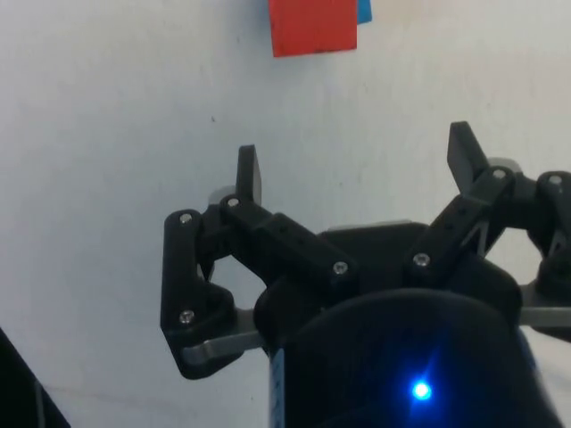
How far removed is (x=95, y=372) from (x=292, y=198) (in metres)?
0.33

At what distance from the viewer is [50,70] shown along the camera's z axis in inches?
16.75

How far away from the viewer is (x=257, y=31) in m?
0.41

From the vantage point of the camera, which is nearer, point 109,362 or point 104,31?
point 104,31

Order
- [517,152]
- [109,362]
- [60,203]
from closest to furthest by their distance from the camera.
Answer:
[517,152], [60,203], [109,362]

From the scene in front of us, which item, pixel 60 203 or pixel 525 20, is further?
pixel 60 203

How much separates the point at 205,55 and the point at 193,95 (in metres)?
0.04

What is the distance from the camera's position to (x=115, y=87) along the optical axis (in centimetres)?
43.3

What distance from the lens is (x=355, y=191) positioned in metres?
0.49

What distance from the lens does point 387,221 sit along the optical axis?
1.655 ft

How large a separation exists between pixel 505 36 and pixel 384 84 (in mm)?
94

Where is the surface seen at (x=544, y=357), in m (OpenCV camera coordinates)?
(0.287, 0.149, 0.610)

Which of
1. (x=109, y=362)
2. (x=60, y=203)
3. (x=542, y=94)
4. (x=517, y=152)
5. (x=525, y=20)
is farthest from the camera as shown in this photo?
(x=109, y=362)

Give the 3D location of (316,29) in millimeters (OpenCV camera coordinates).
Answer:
(17, -110, 310)

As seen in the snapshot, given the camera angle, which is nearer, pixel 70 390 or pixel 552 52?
pixel 552 52

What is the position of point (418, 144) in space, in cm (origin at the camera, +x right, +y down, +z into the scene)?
(11.2, -6.7, 46.1)

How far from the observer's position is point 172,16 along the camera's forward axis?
40.1 centimetres

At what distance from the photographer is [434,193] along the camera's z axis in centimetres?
48.8

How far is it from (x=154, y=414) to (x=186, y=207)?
31.6 cm

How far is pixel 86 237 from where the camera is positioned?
1.700 feet

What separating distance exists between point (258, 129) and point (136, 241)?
0.551 feet

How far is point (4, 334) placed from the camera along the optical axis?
600mm

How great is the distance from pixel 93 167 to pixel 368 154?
0.782 ft
